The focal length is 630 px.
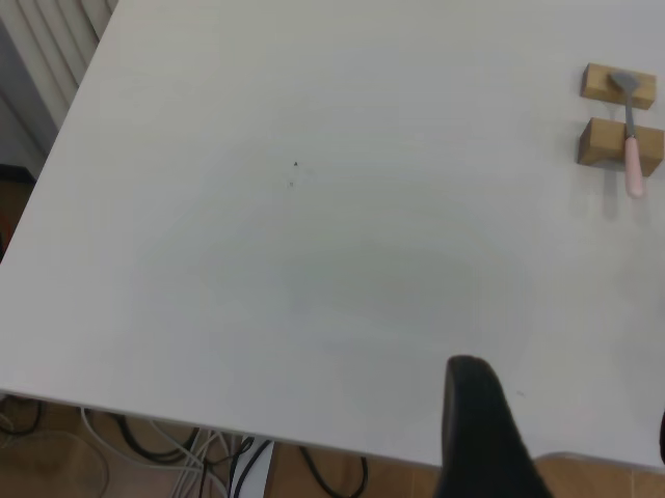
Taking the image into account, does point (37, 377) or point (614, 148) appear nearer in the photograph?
point (37, 377)

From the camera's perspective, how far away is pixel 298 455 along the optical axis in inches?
57.27

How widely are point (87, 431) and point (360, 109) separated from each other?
3.937 feet

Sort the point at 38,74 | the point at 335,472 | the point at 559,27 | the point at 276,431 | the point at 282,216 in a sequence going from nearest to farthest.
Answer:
the point at 276,431 < the point at 282,216 < the point at 559,27 < the point at 38,74 < the point at 335,472

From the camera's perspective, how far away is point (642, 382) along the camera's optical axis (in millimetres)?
481

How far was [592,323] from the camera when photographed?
503 mm

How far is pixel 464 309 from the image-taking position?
508mm

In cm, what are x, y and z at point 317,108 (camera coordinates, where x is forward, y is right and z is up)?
(60.2, -2.1, 14.0)

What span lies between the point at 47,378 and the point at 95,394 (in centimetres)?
4.0

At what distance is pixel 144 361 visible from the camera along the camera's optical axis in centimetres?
48.7

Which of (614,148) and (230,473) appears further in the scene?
(230,473)

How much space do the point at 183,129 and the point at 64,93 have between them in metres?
0.471

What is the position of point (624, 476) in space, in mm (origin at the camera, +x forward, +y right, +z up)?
(1366, 606, -470)

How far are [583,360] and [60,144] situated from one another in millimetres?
483

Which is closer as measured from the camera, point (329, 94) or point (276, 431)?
point (276, 431)

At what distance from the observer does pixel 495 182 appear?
565mm

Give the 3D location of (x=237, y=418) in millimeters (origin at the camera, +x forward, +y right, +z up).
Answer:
(467, -75, -119)

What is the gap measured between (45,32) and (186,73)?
37.4cm

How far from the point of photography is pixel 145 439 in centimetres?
147.8

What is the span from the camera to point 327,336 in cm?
49.7

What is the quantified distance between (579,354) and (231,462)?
44.09 inches

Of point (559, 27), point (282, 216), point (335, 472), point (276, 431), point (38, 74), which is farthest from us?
point (335, 472)

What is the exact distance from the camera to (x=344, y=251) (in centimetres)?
53.2
